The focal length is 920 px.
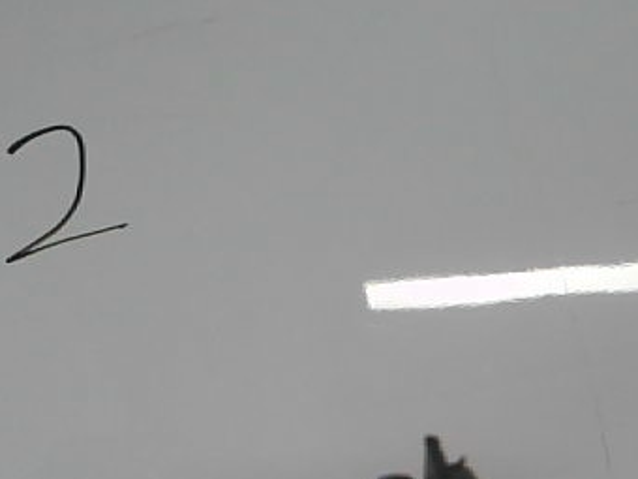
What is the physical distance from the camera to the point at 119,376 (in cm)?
37.4

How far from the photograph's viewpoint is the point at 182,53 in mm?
391

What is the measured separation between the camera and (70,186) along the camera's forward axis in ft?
1.273

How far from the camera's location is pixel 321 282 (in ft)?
1.210

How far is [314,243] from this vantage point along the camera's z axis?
371 millimetres

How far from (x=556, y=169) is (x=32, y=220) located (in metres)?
0.211

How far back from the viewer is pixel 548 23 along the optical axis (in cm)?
37.3

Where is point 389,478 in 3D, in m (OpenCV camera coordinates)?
(0.008, 0.027, 0.103)

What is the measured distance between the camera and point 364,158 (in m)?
0.374

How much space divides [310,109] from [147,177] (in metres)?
0.071

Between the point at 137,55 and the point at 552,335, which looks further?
the point at 137,55

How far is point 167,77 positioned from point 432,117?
10.9 cm

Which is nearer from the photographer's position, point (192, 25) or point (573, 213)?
point (573, 213)

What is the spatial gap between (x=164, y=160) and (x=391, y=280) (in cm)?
10.4

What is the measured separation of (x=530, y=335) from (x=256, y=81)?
15.1 centimetres

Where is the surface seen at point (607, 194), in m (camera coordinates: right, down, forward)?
(0.114, -0.018, 0.358)

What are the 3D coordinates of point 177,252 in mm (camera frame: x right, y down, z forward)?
(-56, 6, 378)

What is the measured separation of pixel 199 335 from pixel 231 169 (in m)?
0.068

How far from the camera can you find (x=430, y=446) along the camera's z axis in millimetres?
348

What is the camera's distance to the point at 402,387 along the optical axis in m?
0.359
